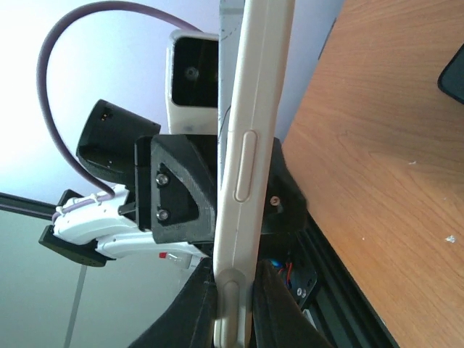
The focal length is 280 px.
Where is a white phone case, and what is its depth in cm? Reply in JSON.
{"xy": [266, 27], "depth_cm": 6.4}
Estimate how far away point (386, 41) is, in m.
0.362
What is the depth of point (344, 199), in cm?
35.7
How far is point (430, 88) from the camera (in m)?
0.275
